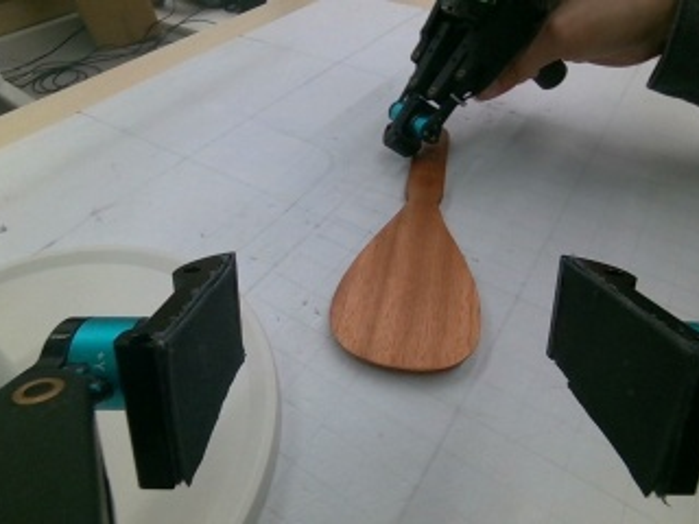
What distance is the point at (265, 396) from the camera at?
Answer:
20.5 cm
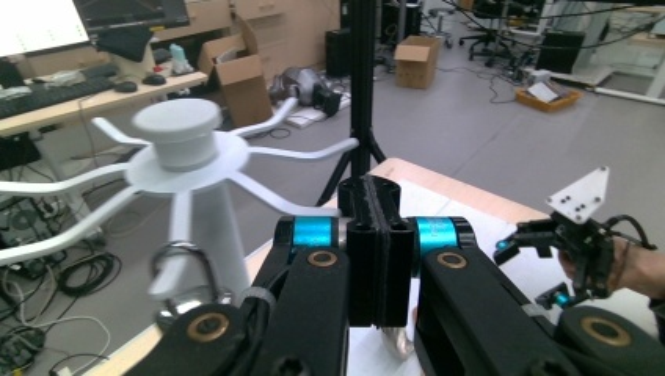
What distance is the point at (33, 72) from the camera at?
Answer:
150.8 cm
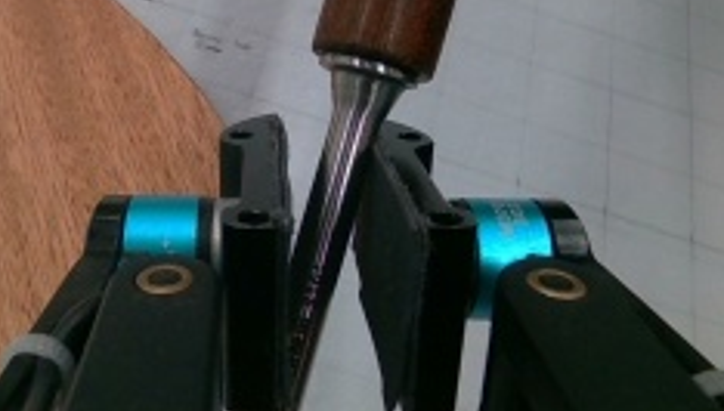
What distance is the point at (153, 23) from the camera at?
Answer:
16.9 cm
